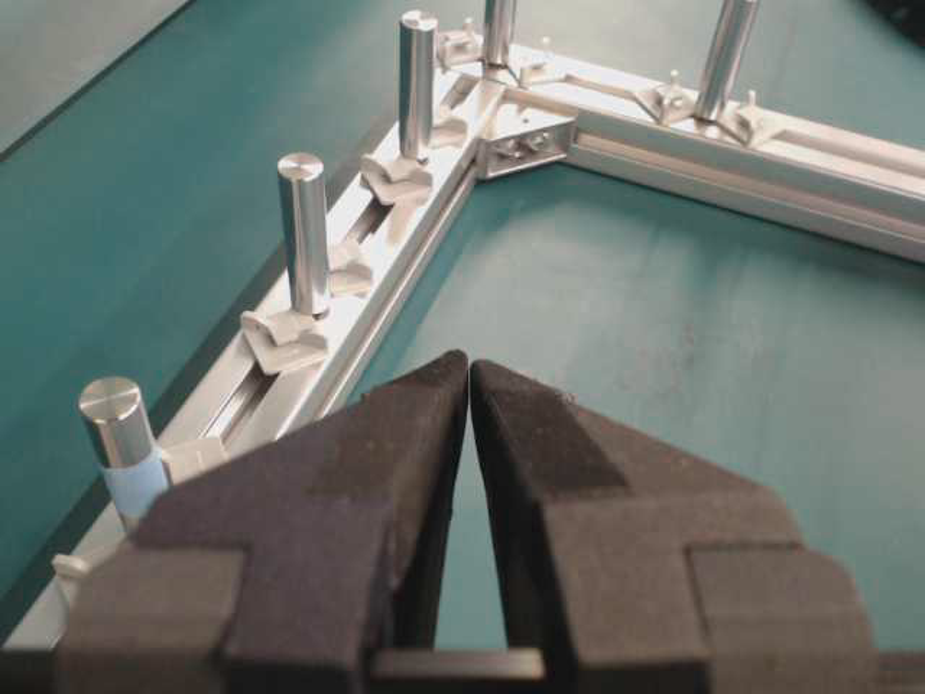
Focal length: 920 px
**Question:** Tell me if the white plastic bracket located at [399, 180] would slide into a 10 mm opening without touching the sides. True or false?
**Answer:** False.

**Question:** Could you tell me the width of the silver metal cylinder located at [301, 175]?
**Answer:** 12 mm.

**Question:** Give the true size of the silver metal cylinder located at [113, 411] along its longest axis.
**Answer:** 20 mm.

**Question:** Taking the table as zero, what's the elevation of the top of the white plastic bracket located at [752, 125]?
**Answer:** 33 mm.

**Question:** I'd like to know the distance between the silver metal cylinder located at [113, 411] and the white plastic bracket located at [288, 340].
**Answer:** 79 mm.

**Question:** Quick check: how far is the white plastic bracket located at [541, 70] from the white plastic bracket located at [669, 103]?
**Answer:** 54 mm.

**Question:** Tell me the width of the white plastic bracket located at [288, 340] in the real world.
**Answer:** 19 mm.

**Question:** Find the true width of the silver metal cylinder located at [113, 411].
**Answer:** 12 mm.

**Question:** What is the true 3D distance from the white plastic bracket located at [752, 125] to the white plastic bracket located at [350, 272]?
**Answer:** 171 mm.

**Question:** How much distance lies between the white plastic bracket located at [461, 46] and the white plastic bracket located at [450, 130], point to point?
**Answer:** 70 mm.

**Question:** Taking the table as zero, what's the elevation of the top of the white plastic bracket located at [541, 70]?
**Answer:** 31 mm.

